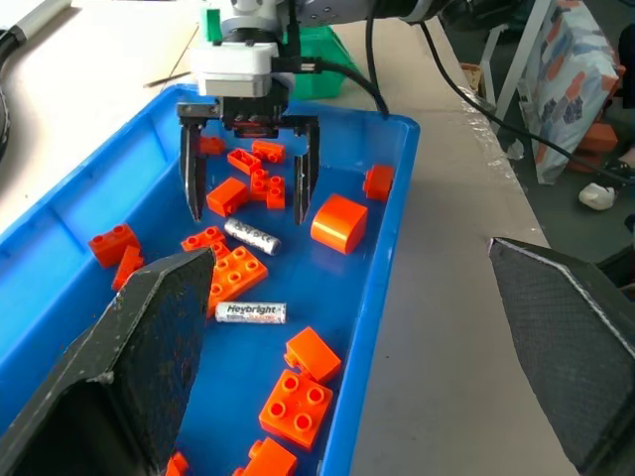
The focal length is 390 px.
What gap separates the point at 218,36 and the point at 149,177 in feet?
0.48

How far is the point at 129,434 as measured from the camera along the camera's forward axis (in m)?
0.06

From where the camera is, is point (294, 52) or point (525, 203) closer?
point (294, 52)

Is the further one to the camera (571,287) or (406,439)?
(406,439)

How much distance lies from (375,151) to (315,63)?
4.40 inches

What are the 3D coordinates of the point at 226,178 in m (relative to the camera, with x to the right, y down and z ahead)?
(-0.081, -0.054, 0.342)

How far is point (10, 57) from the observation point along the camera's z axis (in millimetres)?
501

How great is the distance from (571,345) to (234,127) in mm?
239

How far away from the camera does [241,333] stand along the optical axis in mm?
246

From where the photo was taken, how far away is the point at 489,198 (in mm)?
340

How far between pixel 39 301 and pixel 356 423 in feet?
0.71

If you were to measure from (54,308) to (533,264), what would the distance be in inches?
11.23

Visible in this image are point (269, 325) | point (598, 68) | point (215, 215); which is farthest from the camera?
point (598, 68)

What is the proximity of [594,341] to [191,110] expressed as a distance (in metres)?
0.26

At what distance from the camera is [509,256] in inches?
3.60

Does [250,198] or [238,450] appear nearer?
[238,450]

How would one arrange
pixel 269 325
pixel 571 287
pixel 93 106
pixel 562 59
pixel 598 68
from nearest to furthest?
1. pixel 571 287
2. pixel 269 325
3. pixel 93 106
4. pixel 598 68
5. pixel 562 59

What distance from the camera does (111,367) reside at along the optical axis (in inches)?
2.18

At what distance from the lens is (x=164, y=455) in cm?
6.8

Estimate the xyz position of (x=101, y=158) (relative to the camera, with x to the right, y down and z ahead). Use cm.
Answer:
(-15.6, -5.8, 27.7)

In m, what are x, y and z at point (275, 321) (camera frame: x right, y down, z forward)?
(-0.028, 0.052, 0.245)

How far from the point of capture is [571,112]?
127.4 cm

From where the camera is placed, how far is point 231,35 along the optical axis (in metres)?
0.23
